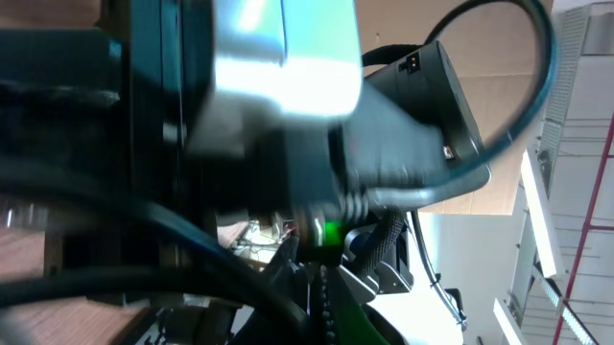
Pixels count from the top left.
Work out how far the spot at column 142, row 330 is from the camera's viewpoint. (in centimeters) about 47.5 cm
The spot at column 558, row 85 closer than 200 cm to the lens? no
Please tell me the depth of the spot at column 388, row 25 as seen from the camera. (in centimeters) about 82.7 cm
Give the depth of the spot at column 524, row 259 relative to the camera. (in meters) about 3.482 m
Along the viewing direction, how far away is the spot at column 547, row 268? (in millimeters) about 2689 mm
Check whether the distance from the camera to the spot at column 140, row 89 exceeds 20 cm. no
